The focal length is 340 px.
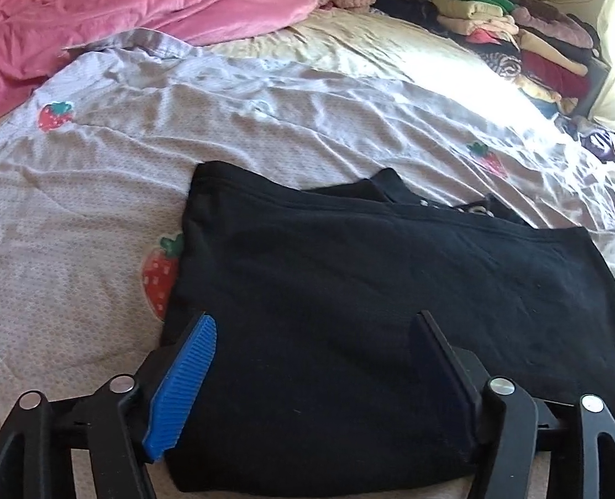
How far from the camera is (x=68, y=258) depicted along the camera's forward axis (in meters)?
0.20

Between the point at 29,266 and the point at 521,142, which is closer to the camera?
the point at 29,266

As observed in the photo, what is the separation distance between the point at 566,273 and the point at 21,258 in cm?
46.4

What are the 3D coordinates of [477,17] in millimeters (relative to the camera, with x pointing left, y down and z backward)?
(-814, -1101, -1197)

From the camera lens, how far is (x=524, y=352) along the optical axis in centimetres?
18.4

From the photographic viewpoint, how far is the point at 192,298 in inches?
6.62

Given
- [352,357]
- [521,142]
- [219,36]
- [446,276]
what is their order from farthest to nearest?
[219,36]
[521,142]
[446,276]
[352,357]

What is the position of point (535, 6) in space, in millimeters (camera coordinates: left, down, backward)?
(-1241, -1300, -1168)

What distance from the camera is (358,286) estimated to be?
202mm

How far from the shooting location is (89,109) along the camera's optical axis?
0.34 metres

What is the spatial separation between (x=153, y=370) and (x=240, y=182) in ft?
0.57

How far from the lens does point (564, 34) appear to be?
1.15 metres

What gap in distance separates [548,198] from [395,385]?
0.38 meters

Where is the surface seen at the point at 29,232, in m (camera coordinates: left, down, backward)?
(0.218, -0.010, -0.201)

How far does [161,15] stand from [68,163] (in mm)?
460

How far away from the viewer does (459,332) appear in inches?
7.44

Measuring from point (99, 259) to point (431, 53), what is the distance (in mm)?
1103

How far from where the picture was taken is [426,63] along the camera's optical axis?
783mm

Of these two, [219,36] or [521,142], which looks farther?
[219,36]

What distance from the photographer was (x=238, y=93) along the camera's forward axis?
0.37 m

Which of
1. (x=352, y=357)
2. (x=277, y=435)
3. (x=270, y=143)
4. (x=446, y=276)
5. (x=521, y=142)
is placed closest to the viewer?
(x=277, y=435)

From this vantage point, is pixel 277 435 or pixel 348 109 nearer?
pixel 277 435

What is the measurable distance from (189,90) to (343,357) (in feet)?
1.12
